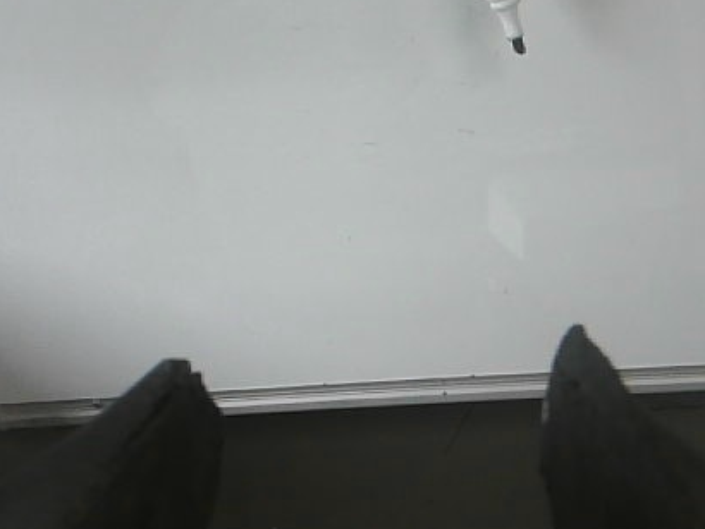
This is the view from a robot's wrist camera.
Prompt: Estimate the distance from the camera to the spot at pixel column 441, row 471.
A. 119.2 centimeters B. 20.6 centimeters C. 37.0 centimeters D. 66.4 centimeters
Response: A

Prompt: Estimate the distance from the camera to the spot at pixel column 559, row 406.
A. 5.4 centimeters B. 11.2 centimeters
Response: B

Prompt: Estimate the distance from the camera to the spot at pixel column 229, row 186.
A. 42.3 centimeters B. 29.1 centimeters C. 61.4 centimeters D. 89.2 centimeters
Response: A

